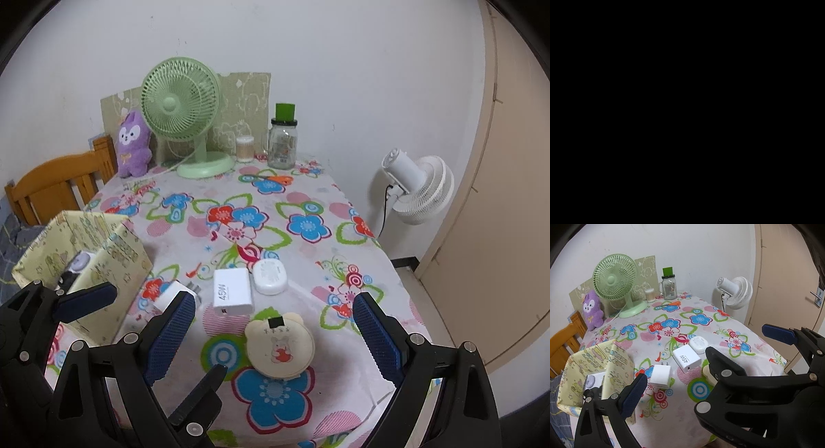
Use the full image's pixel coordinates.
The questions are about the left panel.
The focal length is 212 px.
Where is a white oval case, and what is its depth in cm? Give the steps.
Pixel: (271, 277)
Edge pixels: (253, 279), (286, 275)
Size in the image = √((286 - 253)² + (279 - 275)²) = 33 px
Actual size ≈ 4.3 cm
Depth = focal length · actual size / size in the image = 212 · 4.3 / 33 = 27.6 cm
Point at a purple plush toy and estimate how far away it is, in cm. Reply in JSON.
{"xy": [132, 143], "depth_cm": 48.9}
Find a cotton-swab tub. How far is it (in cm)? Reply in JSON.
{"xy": [245, 148], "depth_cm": 58.8}
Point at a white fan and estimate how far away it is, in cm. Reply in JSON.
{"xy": [418, 184], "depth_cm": 59.0}
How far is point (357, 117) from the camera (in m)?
0.620
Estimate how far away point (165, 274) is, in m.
0.280
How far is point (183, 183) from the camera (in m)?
0.501
